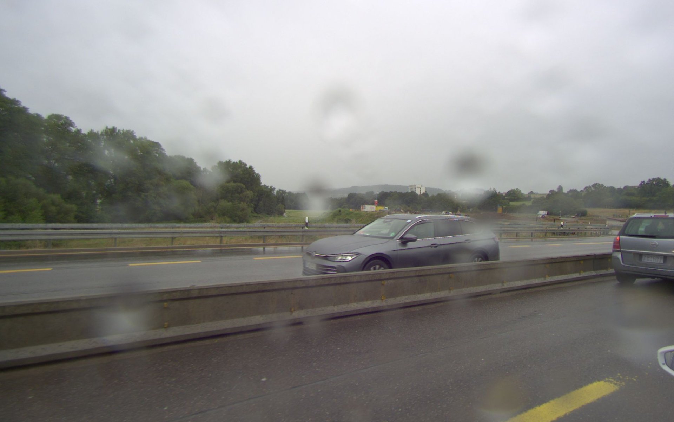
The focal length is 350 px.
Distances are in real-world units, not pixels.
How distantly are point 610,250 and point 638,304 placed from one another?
1102 millimetres

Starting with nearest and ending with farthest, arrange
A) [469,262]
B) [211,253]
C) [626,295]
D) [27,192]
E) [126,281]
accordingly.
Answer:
[469,262], [626,295], [126,281], [211,253], [27,192]

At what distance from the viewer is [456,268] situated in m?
6.15

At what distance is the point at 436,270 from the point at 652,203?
4.70 metres

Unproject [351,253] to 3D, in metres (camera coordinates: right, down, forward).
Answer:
(0.24, 0.77, 6.99)

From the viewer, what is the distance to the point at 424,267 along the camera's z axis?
578 cm

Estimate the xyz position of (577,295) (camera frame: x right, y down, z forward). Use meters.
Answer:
(5.12, 1.70, 7.42)

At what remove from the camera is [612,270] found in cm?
722

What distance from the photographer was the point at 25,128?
226 feet

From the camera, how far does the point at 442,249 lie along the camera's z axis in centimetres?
611

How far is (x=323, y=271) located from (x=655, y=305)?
6.31m

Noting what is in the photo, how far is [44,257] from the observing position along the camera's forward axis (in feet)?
40.1

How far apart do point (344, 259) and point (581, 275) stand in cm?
590

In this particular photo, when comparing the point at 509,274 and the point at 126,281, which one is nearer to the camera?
the point at 509,274

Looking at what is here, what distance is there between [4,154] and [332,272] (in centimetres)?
9041

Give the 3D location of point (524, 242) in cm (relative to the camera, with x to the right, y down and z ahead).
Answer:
(424, 64, 791)

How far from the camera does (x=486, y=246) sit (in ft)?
25.9

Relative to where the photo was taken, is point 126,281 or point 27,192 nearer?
point 126,281

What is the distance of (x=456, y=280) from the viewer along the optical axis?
6.25m

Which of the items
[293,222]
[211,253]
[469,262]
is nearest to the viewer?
[469,262]

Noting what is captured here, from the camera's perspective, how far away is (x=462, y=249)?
20.6 ft

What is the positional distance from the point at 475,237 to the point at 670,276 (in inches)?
136

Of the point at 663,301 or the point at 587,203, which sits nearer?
the point at 663,301
